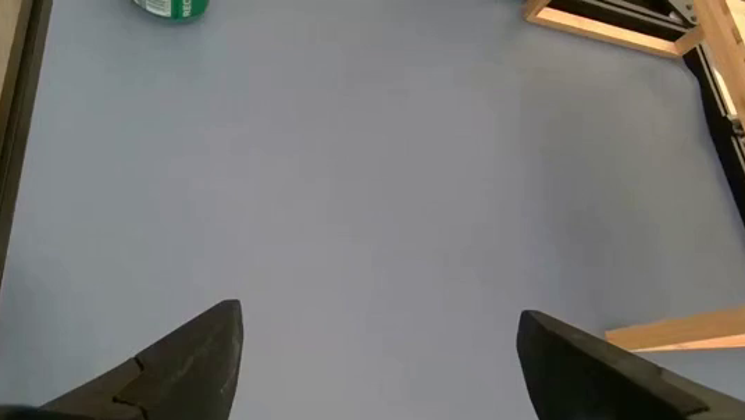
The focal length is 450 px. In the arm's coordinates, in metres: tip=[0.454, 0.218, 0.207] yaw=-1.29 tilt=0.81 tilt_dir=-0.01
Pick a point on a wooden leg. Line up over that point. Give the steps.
Wooden leg: at (744, 327)
Going straight down, the gripper lands at: (267, 403)
Offset right in the picture ≈ 0.304 m
Offset up in the picture ≈ 0.048 m
Picture right, in the arm's axes = (cos(yaw), sin(yaw)) = (cos(-1.29), sin(-1.29)) = (0.277, -0.961)
Picture up, in the arm's axes = (-sin(yaw), cos(yaw)) = (0.961, 0.277)
Move = offset right * picture right + offset up * picture up = 0.304 * (0.277, -0.961) + 0.048 * (0.961, 0.277) = (0.130, -0.279) m
New position = tip + move = (0.454, 0.218) + (0.130, -0.279) = (0.584, -0.061) m
Distance to move = sqrt(0.130^2 + (-0.279)^2) = 0.308 m
Already lined up (within 0.02 m)? 0.308 >= 0.02, so no
